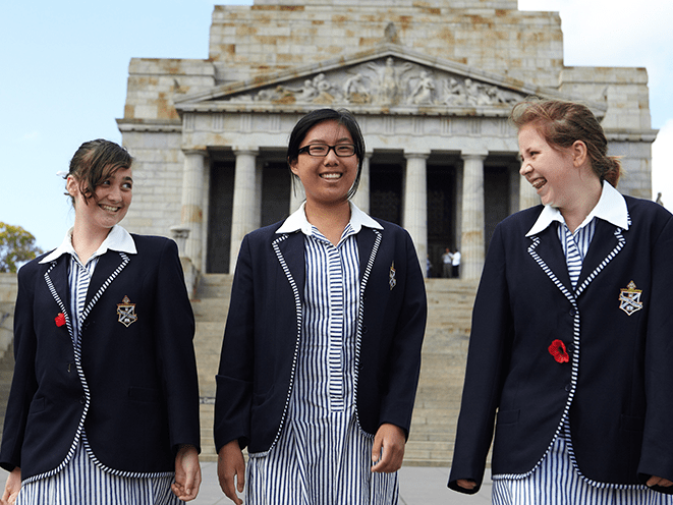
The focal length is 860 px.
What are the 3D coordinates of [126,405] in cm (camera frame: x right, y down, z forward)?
(-96, 70, 392)

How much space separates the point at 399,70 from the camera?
37.0 m

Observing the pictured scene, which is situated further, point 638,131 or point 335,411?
point 638,131

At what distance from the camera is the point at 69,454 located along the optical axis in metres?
3.79

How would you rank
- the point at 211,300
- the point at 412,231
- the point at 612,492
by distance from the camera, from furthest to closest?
the point at 412,231 > the point at 211,300 > the point at 612,492

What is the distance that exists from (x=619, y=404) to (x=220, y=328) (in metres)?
20.4

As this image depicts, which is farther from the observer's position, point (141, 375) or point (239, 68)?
point (239, 68)

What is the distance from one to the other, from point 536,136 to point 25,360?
2607mm

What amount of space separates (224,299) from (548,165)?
25493mm

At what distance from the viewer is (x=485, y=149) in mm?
36878

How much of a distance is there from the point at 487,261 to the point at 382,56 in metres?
34.1

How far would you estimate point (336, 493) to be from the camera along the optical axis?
381cm

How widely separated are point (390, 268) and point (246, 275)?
0.71 metres

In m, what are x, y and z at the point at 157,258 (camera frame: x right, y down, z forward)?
(-0.88, 0.03, 4.21)

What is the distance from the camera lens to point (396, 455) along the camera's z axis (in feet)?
12.5

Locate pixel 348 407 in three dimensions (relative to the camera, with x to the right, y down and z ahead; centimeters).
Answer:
(5, 70, 386)

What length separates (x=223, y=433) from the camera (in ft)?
12.9

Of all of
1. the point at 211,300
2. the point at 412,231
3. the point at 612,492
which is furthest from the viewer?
the point at 412,231

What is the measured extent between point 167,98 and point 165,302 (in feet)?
126

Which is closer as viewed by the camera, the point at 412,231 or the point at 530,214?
the point at 530,214

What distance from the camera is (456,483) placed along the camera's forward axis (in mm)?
3655

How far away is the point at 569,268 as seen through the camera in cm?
374

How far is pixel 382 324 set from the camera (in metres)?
4.02
